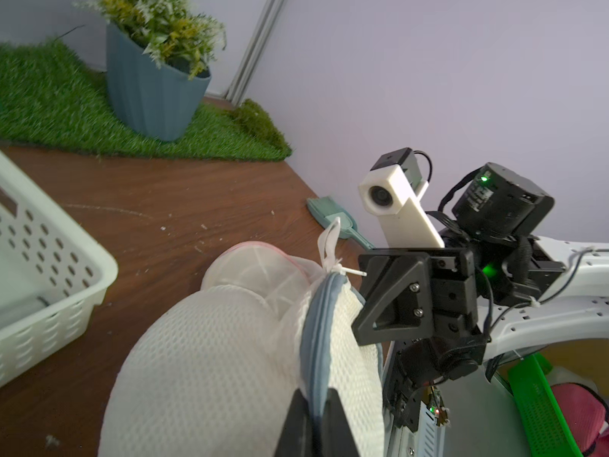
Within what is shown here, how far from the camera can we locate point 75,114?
0.378m

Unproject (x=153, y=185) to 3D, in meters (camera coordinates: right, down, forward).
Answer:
(-0.227, -0.058, 0.400)

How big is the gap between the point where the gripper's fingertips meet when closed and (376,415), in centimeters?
5.0

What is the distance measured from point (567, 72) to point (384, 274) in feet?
1.829

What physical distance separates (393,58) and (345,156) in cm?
21.7

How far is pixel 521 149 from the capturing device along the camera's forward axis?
1.685 ft

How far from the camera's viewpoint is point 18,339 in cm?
15.7

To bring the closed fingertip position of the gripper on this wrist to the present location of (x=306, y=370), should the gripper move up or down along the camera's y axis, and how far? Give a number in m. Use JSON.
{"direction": "up", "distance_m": 0.017}

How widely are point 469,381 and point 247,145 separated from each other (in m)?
0.724

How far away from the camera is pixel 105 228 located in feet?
1.019

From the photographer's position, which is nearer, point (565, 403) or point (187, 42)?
point (187, 42)

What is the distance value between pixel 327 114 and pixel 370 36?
0.171 m

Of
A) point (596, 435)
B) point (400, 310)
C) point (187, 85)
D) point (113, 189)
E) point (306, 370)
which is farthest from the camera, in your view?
point (596, 435)

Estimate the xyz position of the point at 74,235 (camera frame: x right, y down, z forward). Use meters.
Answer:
(-0.172, 0.006, 0.199)

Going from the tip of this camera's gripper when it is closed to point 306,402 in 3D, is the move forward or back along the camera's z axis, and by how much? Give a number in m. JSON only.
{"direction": "back", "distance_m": 0.018}

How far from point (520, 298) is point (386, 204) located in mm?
187

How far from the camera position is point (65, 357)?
214 mm

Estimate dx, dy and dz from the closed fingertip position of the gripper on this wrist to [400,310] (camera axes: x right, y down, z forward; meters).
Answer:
(0.078, 0.008, 0.119)

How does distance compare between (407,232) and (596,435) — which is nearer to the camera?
(407,232)

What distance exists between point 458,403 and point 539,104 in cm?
56.0

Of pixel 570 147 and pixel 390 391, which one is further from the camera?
pixel 570 147

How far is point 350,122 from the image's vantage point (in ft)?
2.126

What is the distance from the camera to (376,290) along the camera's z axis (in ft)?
0.623

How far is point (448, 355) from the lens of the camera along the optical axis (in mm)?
357

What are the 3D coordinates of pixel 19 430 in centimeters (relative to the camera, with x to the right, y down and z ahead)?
(-19.7, 13.0, 17.4)

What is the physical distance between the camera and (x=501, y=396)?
1.920ft

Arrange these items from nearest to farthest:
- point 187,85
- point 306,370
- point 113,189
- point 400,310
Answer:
point 306,370 → point 400,310 → point 113,189 → point 187,85
